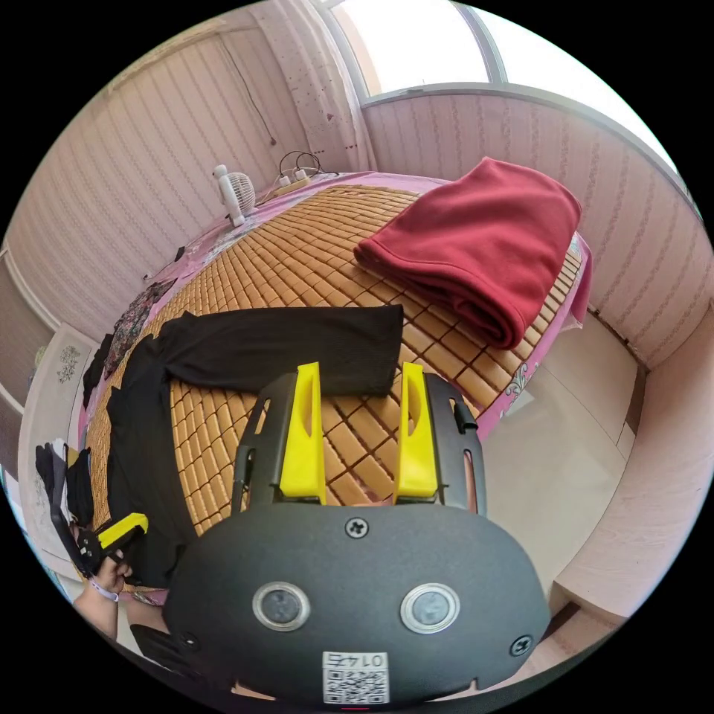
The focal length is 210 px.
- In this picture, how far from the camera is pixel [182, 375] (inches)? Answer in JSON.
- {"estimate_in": 11.3}
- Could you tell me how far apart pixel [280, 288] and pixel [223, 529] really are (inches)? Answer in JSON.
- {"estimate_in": 13.9}
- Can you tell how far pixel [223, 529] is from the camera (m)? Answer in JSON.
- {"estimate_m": 0.040}
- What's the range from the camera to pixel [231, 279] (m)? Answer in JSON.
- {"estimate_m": 0.430}
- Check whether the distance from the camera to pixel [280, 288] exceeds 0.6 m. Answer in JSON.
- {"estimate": false}
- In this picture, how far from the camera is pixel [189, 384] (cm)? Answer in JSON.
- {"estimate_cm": 28.4}
